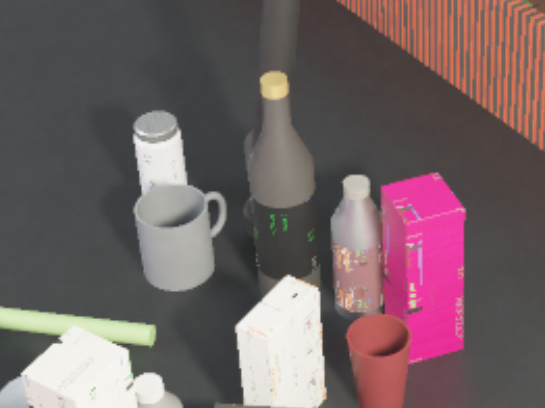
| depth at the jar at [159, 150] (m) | 1.70 |
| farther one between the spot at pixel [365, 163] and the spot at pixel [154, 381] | spot at pixel [365, 163] |
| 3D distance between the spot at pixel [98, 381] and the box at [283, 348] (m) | 0.22 |
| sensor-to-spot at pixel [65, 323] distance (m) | 1.59 |
